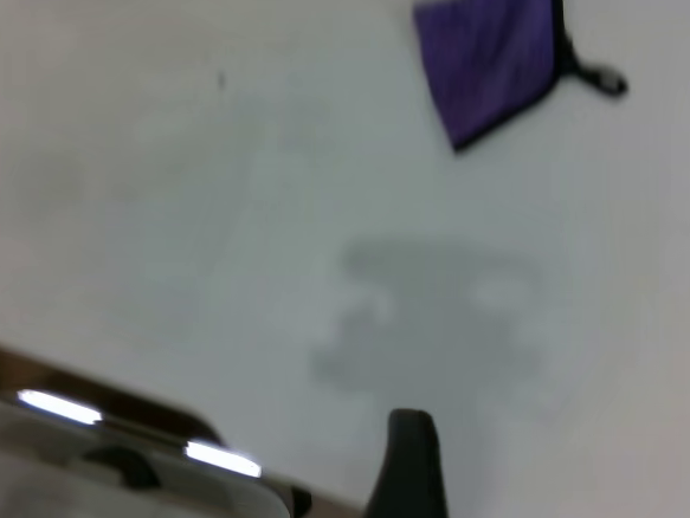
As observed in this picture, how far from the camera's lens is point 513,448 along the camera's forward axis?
533mm

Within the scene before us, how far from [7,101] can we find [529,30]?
384mm

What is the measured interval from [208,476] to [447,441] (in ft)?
1.858

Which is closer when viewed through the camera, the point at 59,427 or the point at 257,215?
the point at 257,215

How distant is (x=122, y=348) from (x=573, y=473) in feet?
1.124

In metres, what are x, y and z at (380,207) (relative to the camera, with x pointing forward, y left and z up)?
(0.534, -0.026, 0.038)

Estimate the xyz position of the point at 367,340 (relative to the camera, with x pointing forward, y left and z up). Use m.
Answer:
(0.532, -0.017, -0.060)

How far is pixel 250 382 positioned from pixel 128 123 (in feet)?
0.697

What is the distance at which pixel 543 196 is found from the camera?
537 mm

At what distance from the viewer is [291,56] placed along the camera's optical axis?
0.535 meters

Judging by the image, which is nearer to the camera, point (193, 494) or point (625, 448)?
point (625, 448)

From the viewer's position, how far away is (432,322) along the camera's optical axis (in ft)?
1.749

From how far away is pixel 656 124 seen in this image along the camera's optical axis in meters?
0.539

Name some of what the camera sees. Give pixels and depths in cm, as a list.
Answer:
- white-grey housing (109,483): 82.4 cm

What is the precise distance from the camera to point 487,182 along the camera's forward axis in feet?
1.759

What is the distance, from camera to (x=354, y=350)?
53.2cm

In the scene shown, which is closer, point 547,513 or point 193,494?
point 547,513

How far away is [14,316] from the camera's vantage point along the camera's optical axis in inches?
20.79
